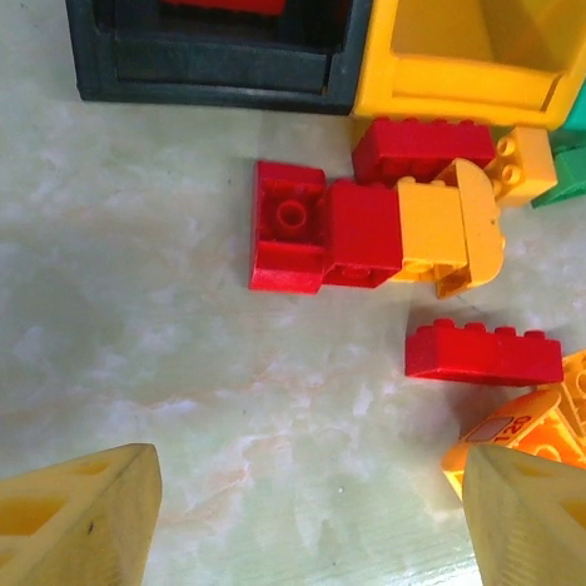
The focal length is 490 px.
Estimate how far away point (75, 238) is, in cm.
21.3
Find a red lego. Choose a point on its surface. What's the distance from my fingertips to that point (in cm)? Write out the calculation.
Where the fingertips would meet: pixel (311, 438), depth ≈ 9.5 cm
Red lego: pixel (443, 351), depth ≈ 20.9 cm
Ahead = object depth - fingertip depth = 20.9 - 9.5 = 11.4 cm
Right of the fingertips ≈ 5.8 cm
Down from the fingertips ≈ -0.2 cm
Distance = √(ahead² + right² + down²) = √(11.4² + 5.8² + (-0.2)²) = 12.8 cm
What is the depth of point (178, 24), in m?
0.249
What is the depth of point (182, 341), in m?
0.213
